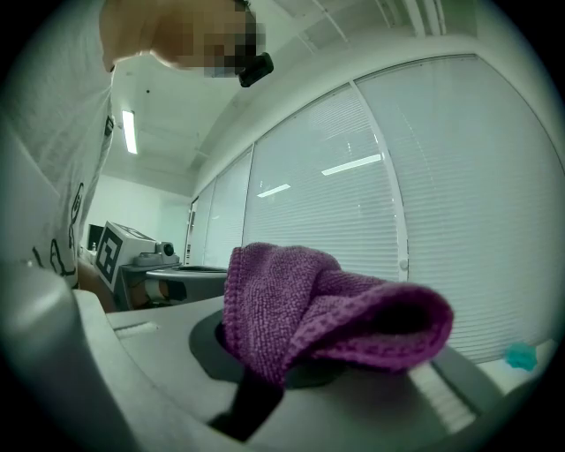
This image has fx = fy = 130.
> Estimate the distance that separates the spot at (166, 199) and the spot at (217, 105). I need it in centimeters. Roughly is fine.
roughly 298 centimeters
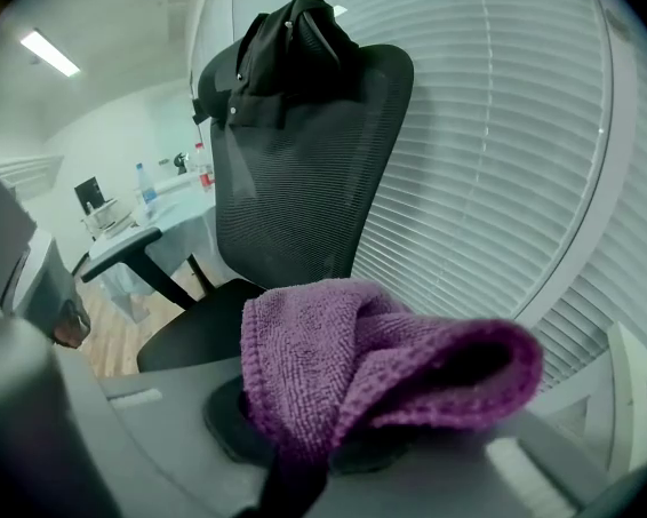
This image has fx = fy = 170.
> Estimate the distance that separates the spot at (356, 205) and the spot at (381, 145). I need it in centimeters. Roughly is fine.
roughly 10 centimeters
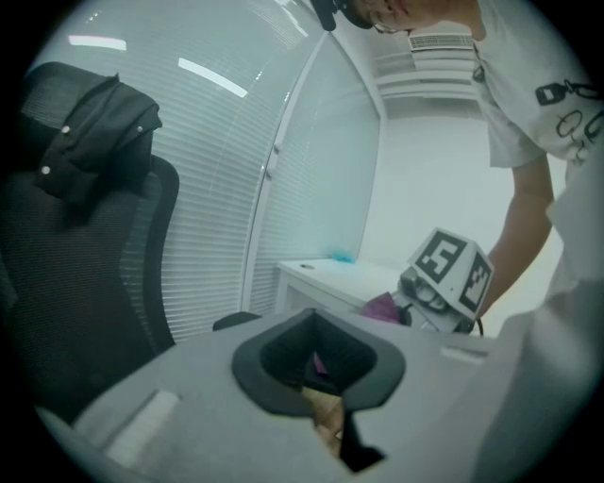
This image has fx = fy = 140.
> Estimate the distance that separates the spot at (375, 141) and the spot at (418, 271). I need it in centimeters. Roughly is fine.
roughly 162 centimeters
